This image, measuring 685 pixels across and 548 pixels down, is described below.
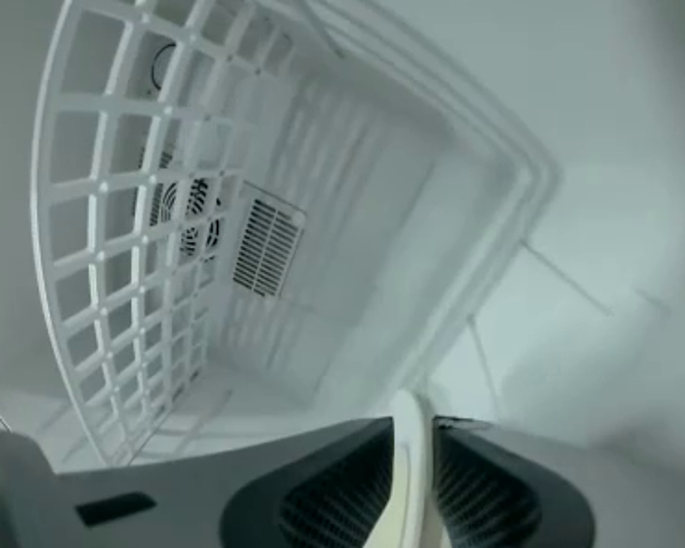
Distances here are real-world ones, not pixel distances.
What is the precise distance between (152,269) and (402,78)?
31.3 centimetres

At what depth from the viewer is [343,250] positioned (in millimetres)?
237

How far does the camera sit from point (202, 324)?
0.270 metres

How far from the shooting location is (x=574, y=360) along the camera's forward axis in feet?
0.247

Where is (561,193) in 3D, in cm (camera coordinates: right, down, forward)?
(11.7, -4.6, 12.0)

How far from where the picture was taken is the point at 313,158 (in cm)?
21.7

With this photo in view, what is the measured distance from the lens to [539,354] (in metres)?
0.096

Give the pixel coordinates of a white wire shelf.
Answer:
(123,241)

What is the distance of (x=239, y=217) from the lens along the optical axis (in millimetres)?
250

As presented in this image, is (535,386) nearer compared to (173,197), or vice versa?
(535,386)

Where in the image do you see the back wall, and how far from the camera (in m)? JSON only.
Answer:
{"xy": [261, 249], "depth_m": 0.258}

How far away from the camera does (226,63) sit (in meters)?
0.131

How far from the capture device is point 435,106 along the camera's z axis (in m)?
0.165

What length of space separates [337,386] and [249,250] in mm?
163

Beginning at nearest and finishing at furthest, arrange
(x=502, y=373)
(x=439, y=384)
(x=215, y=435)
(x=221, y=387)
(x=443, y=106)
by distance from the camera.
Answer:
1. (x=502, y=373)
2. (x=443, y=106)
3. (x=439, y=384)
4. (x=215, y=435)
5. (x=221, y=387)

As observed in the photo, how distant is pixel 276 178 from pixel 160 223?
14.4cm

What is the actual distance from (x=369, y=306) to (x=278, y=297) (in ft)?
0.289

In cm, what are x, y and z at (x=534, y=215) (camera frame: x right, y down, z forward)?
(11.8, -3.8, 14.6)
